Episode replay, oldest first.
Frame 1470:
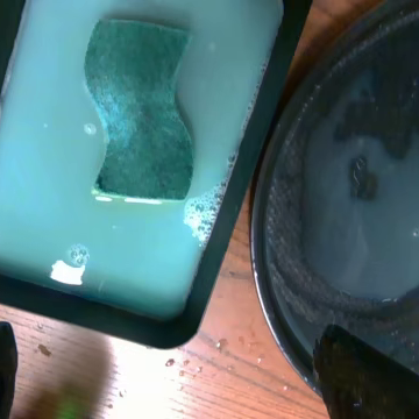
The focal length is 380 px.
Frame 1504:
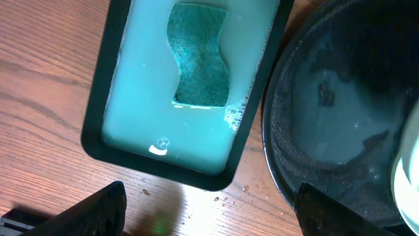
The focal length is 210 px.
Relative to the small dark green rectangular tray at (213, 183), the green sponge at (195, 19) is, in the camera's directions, 2.0 centimeters left, 19.5 centimeters up and 4.0 centimeters back.
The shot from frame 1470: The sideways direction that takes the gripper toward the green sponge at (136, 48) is left.
